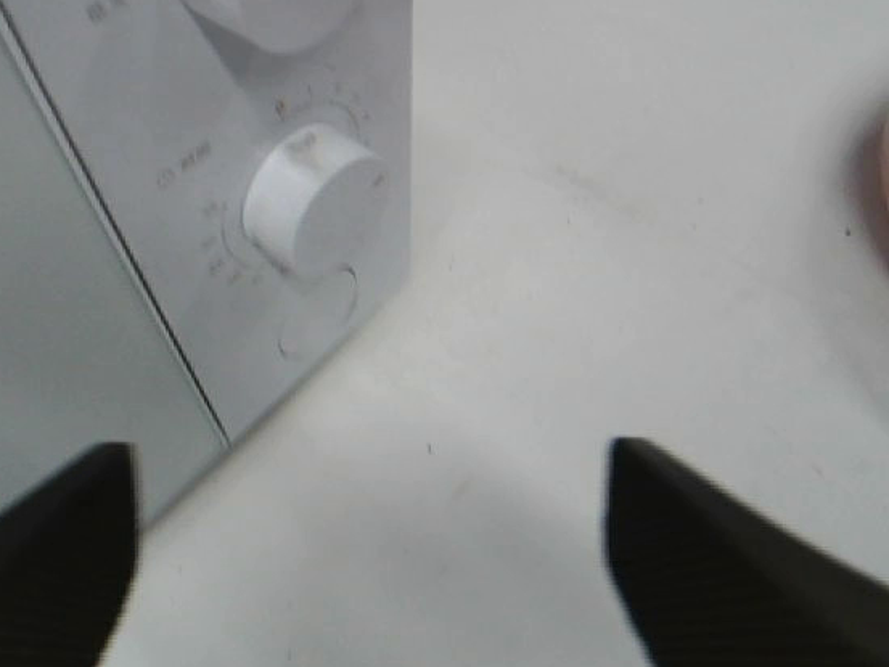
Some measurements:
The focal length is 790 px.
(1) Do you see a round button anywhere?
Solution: yep
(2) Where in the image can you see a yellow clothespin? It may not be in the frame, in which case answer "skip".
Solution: skip
